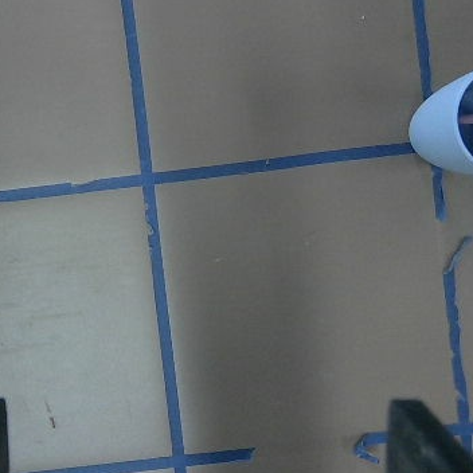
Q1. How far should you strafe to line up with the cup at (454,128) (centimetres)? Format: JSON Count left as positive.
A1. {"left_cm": -19.4}

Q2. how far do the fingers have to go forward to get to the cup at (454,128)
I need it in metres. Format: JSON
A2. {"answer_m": 0.270}

